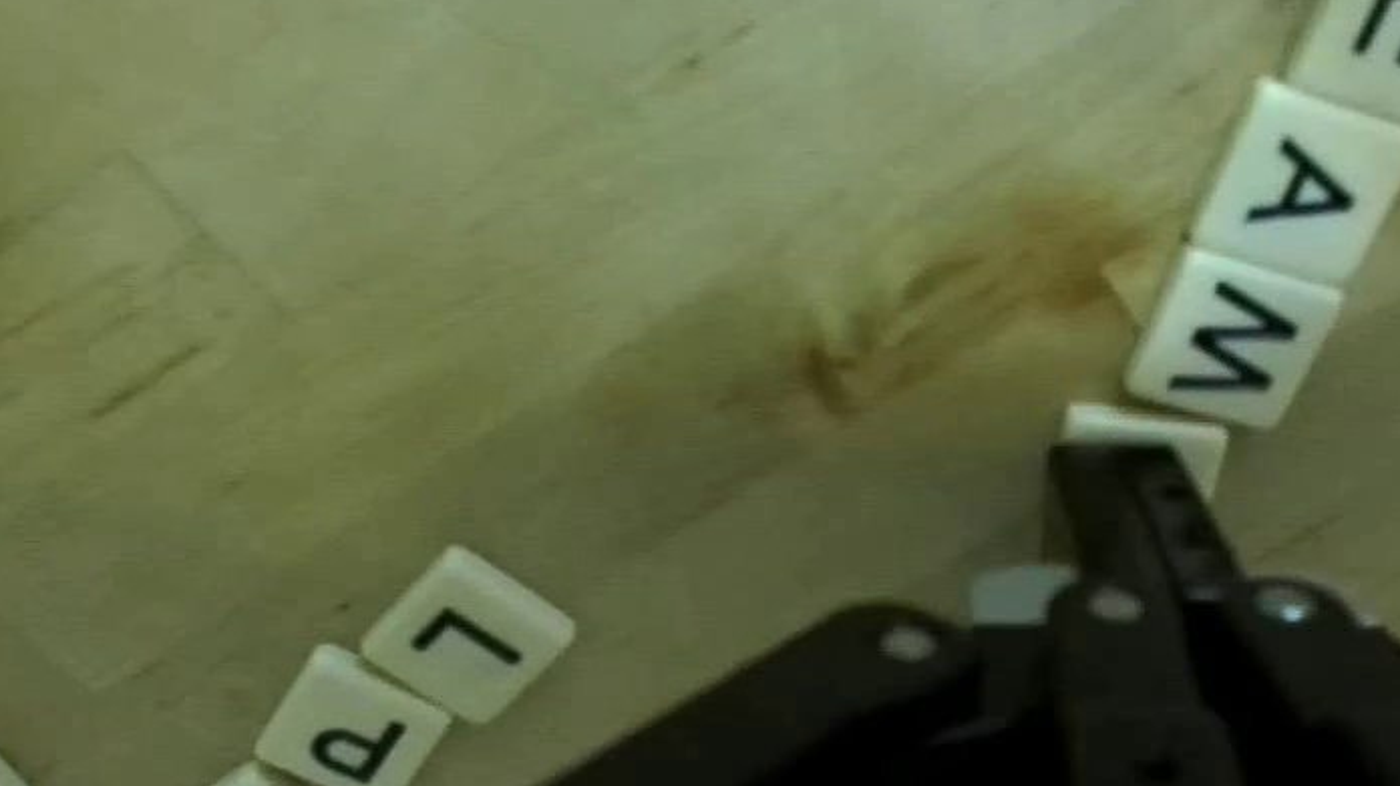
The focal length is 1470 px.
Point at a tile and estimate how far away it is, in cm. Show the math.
Pixel: (467, 638)
Edges: (402, 594), (533, 680)
Apparent size = √((533 − 402)² + (680 − 594)²) = 157 px
True size ≈ 1.9 cm
Depth = focal length × true size ÷ apparent size = 1470 × 1.9 ÷ 157 = 17.8 cm
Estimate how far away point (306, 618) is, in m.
0.18
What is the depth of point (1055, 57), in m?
0.15
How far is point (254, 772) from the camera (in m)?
0.19
